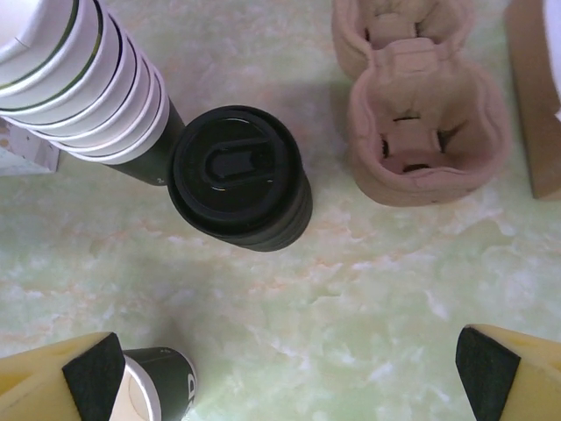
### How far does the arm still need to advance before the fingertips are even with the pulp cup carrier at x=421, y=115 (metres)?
Around 0.226 m.

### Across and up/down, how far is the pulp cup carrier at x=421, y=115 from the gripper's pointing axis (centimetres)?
11.5 cm to the right and 2.5 cm up.

